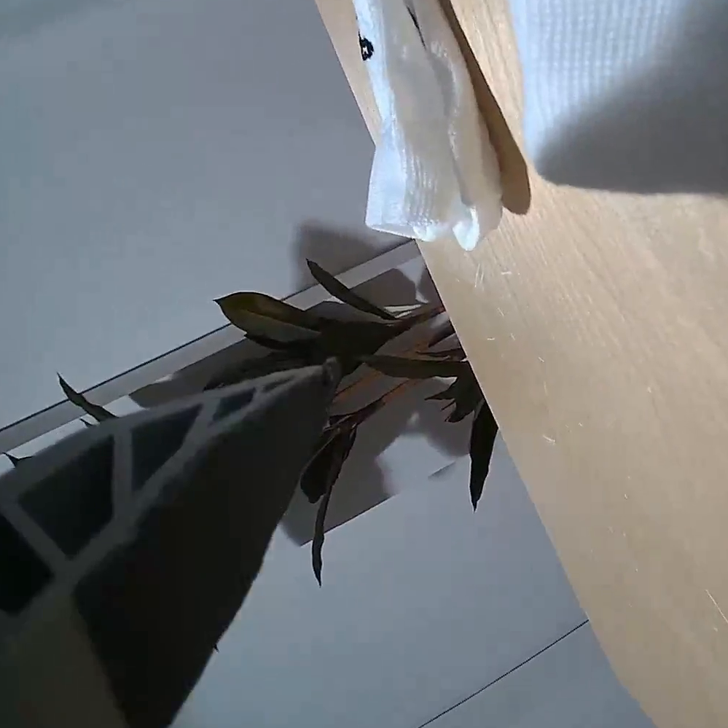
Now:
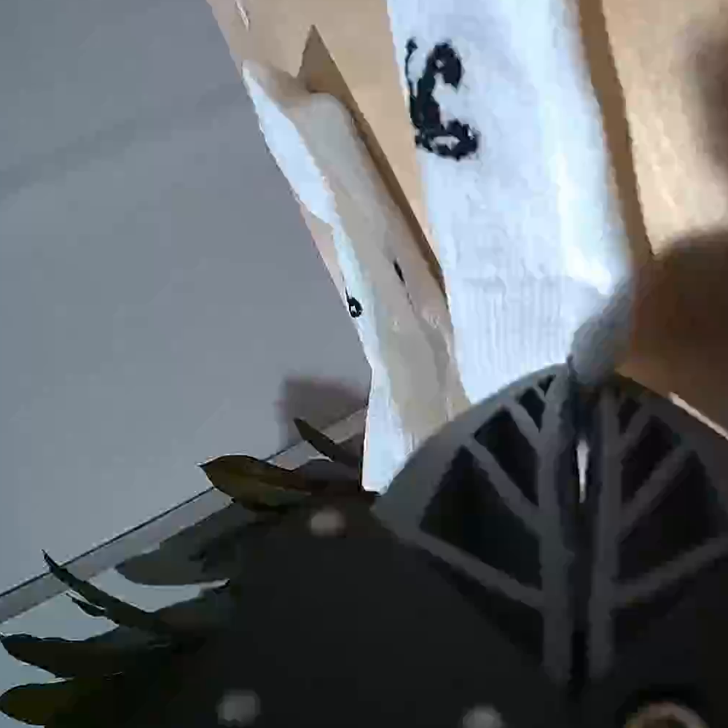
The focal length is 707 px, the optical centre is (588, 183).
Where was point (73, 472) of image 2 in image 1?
[90, 304]
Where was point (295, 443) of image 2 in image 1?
[309, 285]
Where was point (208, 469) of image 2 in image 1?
[223, 304]
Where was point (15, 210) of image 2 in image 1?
[38, 46]
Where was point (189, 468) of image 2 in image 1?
[205, 305]
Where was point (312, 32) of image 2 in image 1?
out of view
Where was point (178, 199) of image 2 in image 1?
[199, 42]
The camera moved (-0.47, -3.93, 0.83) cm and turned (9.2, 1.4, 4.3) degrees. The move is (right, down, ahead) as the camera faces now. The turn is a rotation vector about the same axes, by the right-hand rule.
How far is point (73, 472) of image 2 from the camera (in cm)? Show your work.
In image 1: (90, 304)
Lens distortion: too large to triangulate
Estimated depth ≈ 137.7 cm
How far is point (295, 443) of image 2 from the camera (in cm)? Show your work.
In image 1: (309, 285)
Lens distortion: too large to triangulate
Estimated depth ≈ 160.0 cm
